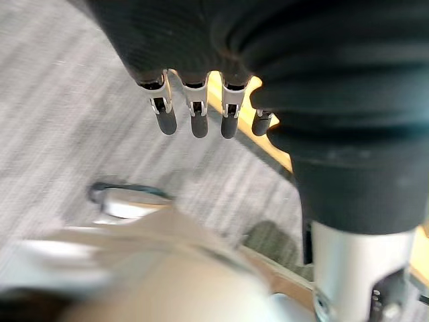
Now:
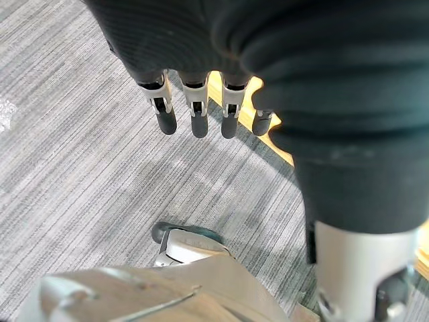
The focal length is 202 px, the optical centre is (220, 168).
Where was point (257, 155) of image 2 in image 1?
hidden
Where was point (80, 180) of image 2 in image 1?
out of view
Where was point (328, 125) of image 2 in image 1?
on the gripper
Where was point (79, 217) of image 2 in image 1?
out of view
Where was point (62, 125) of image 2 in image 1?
out of view
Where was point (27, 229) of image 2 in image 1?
out of view
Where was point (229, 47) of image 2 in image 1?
on the gripper
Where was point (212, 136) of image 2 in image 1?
hidden
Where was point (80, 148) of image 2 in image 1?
out of view
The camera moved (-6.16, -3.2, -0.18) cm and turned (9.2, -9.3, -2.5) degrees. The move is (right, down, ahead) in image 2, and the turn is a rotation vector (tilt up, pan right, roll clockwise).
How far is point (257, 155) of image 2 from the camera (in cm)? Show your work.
In image 1: hidden, so can't triangulate
Depth ≈ 57.0 cm
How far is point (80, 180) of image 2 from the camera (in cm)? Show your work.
In image 1: out of view, so can't triangulate
Depth ≈ 49.8 cm
